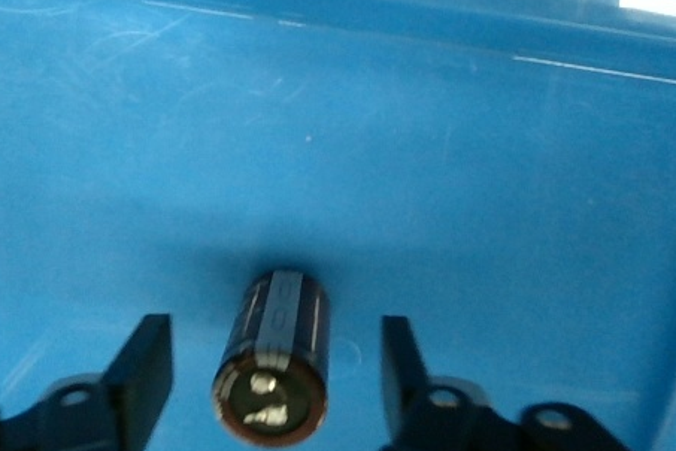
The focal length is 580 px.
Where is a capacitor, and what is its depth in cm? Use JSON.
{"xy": [272, 357], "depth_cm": 14.5}
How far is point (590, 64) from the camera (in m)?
0.167
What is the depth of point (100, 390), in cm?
11.7
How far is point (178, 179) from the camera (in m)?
0.183
